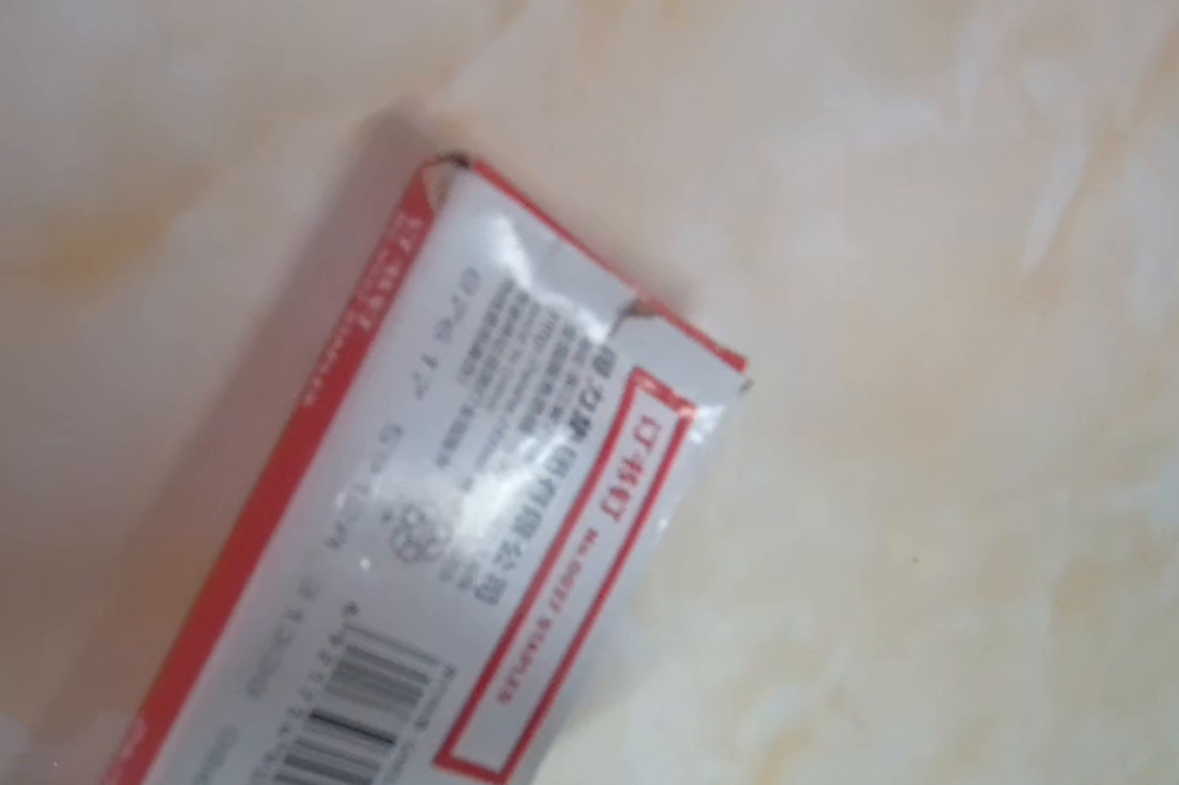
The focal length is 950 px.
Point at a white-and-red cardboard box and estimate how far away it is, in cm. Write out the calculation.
Location: (514, 404)
Opposite edges: (240, 511), (572, 681)
Size in pixels = √((572 - 240)² + (681 - 511)²) = 373 px
True size ≈ 3.8 cm
Distance from the camera = focal length × true size / size in pixels = 950 × 3.8 / 373 = 9.7 cm
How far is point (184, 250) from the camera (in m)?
0.084
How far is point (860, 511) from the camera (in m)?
0.131
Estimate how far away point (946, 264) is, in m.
0.126
